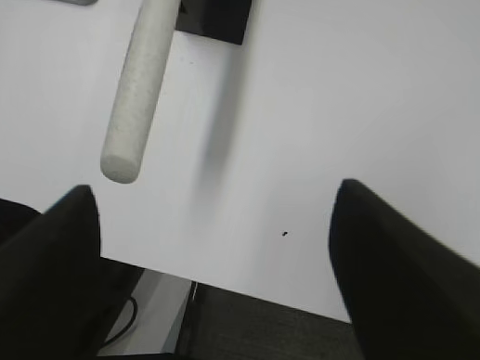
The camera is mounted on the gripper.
three-part gripper move to the handle: 3.1 cm to the left, then 0.8 cm up, then 9.4 cm forward
